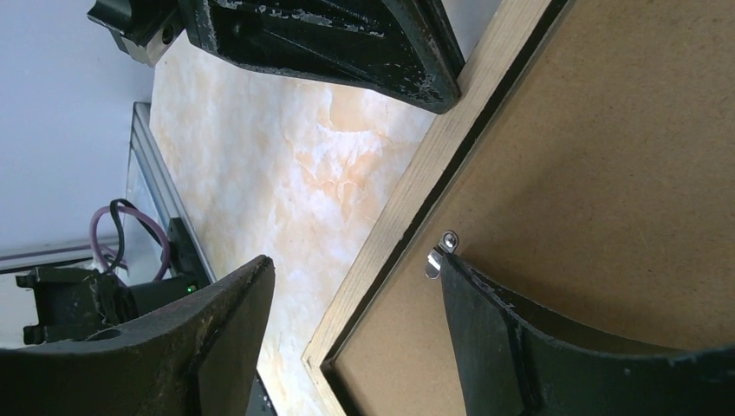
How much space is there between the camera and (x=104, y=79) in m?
0.482

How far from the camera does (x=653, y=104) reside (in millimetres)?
99

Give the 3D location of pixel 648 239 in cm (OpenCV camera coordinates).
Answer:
(7.8, 0.8, 10.3)

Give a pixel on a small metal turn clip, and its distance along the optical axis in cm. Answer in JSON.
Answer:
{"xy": [436, 257], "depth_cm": 15.6}

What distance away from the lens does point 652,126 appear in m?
0.100

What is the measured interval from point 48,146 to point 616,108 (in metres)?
0.643

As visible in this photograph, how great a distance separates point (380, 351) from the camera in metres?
0.189

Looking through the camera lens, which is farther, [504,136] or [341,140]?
[341,140]

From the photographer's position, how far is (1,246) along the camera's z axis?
558mm

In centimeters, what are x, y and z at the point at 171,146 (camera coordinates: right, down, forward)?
(-22.9, -7.4, 43.4)

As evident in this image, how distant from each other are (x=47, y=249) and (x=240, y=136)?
1.754 feet

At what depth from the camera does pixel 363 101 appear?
7.62 inches

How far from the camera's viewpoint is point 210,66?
0.329 metres

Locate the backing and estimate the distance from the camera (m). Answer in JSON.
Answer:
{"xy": [607, 173], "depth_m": 0.109}

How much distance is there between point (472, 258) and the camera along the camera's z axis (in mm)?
144

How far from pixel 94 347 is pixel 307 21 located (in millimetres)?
99

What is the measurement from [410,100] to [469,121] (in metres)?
0.022

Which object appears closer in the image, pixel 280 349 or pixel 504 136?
pixel 504 136

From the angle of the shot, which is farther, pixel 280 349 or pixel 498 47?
pixel 280 349
